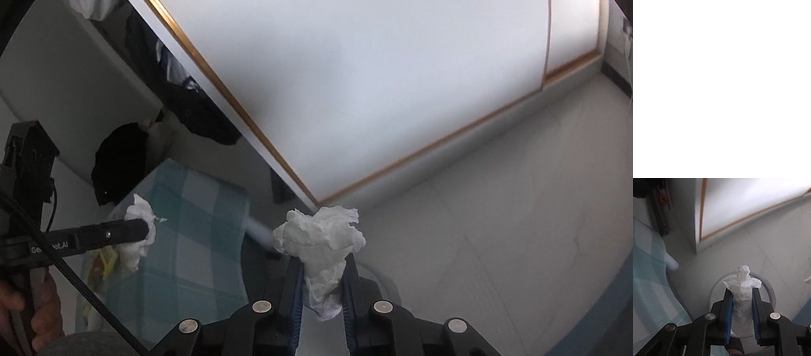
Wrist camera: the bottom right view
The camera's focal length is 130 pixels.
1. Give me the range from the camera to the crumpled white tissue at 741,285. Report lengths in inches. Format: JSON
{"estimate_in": 4.2}
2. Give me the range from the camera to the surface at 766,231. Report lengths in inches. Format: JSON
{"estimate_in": 25.8}
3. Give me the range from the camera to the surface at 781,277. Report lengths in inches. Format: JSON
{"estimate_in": 23.9}
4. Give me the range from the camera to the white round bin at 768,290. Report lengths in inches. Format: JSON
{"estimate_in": 14.5}
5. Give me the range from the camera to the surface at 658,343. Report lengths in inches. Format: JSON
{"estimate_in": 2.3}
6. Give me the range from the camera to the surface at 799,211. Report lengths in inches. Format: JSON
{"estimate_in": 30.0}
